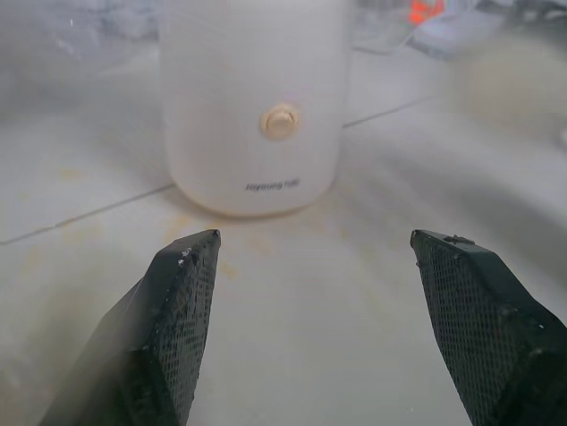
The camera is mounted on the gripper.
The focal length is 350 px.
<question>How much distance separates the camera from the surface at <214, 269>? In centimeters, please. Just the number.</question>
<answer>9.9</answer>
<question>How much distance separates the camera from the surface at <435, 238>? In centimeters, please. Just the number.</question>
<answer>9.0</answer>
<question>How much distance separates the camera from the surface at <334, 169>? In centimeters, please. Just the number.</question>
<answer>25.8</answer>
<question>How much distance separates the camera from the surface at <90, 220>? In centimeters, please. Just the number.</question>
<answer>23.2</answer>
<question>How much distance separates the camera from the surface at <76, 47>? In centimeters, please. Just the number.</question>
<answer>38.2</answer>
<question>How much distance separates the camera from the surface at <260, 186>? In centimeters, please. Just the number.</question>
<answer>22.8</answer>
